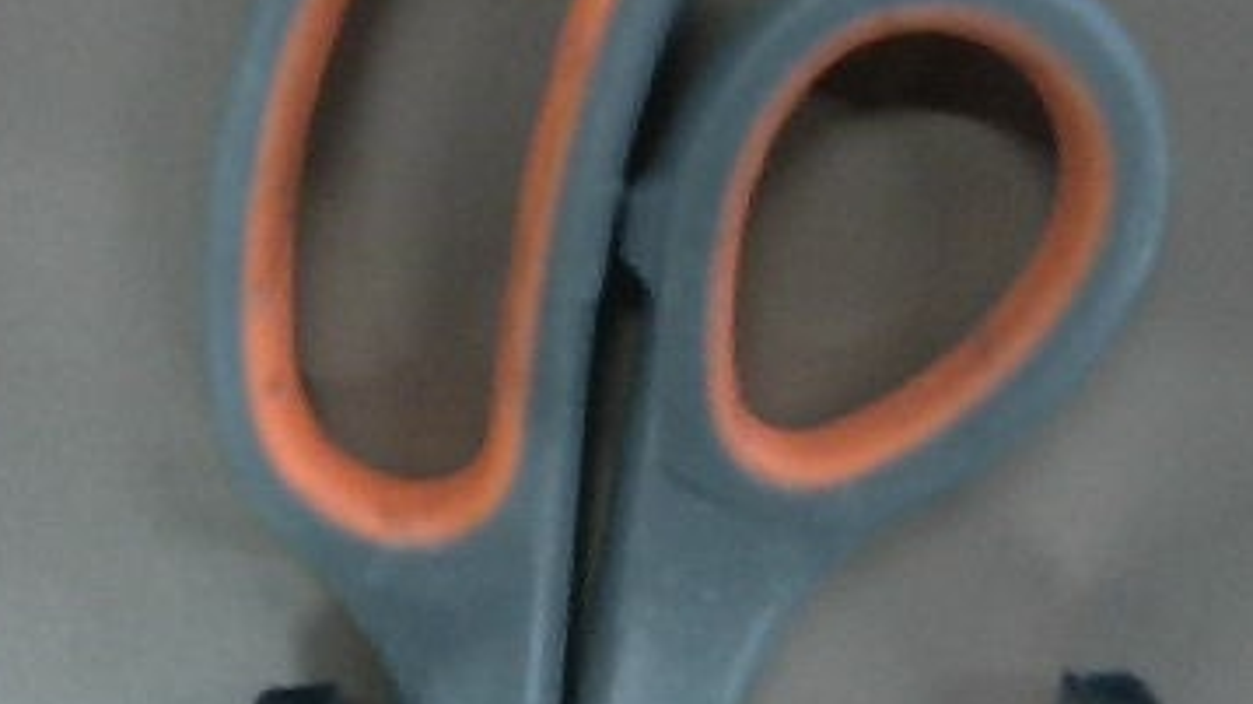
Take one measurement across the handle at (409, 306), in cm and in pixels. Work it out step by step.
True size ≈ 3.4 cm
Edges: (209, 273), (589, 336)
Size in pixels = √((589 − 209)² + (336 − 273)²) = 385 px
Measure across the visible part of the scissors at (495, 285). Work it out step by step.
True size ≈ 6.7 cm
Edges: (231, 89), (849, 549)
Size in pixels = √((849 − 231)² + (549 − 89)²) = 770 px
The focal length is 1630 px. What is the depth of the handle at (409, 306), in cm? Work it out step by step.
Depth = focal length × true size ÷ size in pixels = 1630 × 3.4 ÷ 385 = 14.4 cm
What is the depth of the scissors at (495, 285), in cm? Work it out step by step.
Depth = focal length × true size ÷ size in pixels = 1630 × 6.7 ÷ 770 = 14.2 cm
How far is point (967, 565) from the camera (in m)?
0.15
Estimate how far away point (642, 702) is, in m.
0.14
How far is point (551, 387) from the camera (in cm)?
13.9
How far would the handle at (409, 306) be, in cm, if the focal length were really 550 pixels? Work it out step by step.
Depth = focal length × true size ÷ size in pixels = 550 × 3.4 ÷ 385 = 4.9 cm
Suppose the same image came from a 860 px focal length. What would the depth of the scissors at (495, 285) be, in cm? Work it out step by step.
Depth = focal length × true size ÷ size in pixels = 860 × 6.7 ÷ 770 = 7.5 cm
